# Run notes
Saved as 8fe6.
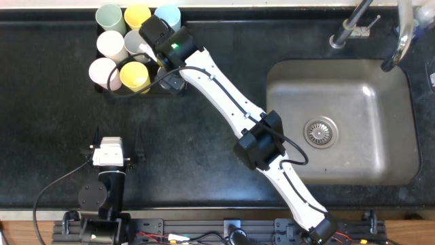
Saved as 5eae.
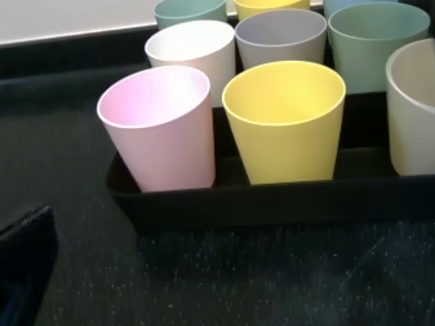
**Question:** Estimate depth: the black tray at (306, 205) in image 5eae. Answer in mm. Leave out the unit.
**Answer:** 269

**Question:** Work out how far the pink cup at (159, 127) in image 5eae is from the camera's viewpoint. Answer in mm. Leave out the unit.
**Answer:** 249

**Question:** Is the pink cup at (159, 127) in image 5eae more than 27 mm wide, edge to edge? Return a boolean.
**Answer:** True

